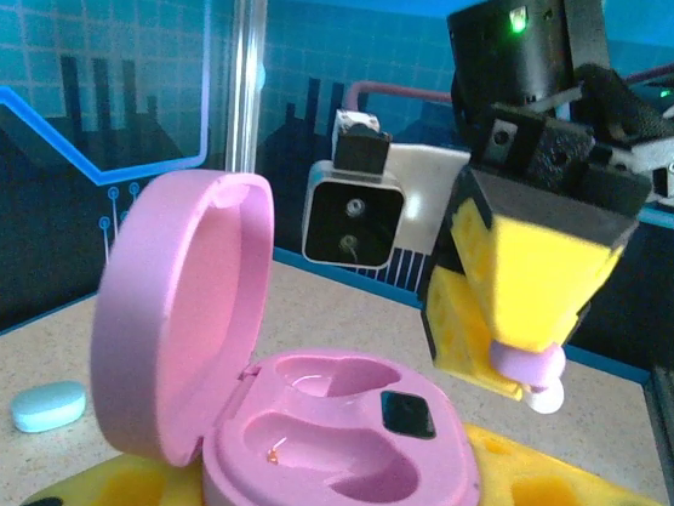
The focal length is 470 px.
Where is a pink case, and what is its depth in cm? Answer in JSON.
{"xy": [286, 499], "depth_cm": 5.2}
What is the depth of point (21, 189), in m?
0.532
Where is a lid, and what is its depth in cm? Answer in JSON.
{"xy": [146, 335], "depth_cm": 4.8}
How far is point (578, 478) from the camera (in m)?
0.066
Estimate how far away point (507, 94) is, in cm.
23.5
